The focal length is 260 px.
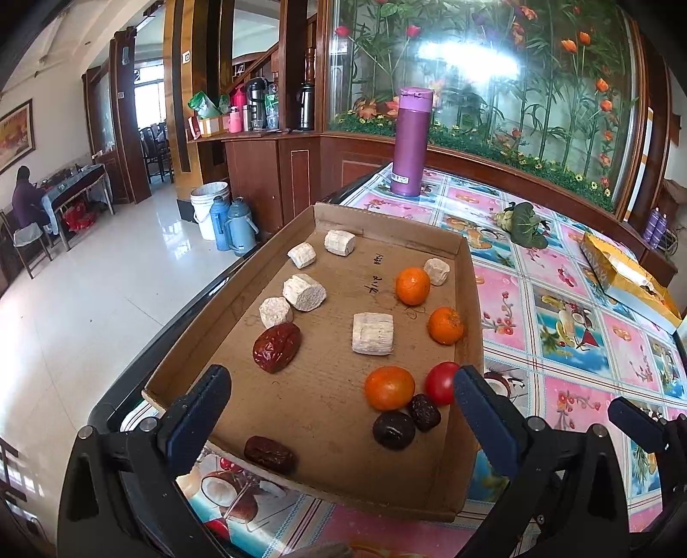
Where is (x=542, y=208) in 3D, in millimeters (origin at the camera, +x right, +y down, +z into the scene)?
(493, -198, 488)

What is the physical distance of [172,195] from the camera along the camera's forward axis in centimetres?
262.0

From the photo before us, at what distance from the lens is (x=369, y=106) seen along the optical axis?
3.791 feet

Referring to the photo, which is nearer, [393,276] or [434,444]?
[434,444]

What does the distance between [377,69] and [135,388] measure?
153.3 centimetres

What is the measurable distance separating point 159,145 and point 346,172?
3.576 metres

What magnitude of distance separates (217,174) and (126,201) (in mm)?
2127

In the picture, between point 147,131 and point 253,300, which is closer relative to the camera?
point 253,300

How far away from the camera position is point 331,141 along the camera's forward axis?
1290 millimetres

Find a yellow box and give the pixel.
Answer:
(623,279)

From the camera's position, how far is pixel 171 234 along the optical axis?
1.877 metres

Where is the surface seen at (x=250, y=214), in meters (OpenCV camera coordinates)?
(-0.558, -0.448, 1.486)

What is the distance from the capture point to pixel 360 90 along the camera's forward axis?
112.7 cm

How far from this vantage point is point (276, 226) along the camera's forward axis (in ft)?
5.248

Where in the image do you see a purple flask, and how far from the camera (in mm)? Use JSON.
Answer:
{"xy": [408, 142], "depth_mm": 422}

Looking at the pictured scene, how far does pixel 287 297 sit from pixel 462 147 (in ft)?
4.313

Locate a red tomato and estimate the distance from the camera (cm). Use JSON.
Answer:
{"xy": [442, 383], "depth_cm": 16.0}

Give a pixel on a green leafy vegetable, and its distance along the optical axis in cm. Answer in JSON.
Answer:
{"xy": [522, 223], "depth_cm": 36.2}

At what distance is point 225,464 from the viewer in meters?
0.131

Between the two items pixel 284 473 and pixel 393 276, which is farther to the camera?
pixel 393 276

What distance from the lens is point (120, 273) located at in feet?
4.852

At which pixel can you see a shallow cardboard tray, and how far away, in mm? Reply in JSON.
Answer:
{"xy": [266, 253], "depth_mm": 261}
